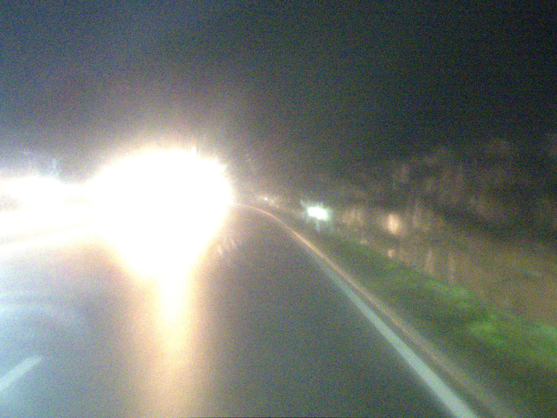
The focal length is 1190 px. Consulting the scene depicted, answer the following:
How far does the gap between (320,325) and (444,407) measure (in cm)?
492

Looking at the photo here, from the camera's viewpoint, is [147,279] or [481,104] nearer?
[147,279]

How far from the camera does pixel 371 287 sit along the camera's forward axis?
17.7 m

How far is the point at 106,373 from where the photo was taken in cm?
989

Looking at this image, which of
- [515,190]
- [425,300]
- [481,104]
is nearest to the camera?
[515,190]

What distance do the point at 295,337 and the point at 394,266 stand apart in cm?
867

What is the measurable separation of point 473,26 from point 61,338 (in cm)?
3167

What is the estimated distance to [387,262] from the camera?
22.1m

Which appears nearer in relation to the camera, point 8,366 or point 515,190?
point 8,366

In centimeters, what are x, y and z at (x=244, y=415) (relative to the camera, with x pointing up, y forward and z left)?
(-139, 807, 23)

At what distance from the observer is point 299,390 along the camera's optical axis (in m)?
9.05

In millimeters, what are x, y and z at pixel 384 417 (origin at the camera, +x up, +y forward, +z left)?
(-1409, 8136, -721)

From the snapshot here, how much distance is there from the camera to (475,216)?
16.1 meters

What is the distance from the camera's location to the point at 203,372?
10063 millimetres

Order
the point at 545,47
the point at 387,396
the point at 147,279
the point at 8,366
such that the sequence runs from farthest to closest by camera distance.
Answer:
the point at 545,47
the point at 147,279
the point at 8,366
the point at 387,396

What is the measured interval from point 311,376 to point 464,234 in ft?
22.3

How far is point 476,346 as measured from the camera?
35.9 feet

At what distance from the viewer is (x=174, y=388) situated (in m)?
9.24

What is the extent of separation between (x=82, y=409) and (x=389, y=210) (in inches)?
692

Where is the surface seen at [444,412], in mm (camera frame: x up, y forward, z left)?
(-1447, 8535, -1183)

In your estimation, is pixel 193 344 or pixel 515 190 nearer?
pixel 193 344

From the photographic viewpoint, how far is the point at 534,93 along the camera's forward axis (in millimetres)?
30909

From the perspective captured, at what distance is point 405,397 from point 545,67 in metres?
20.4
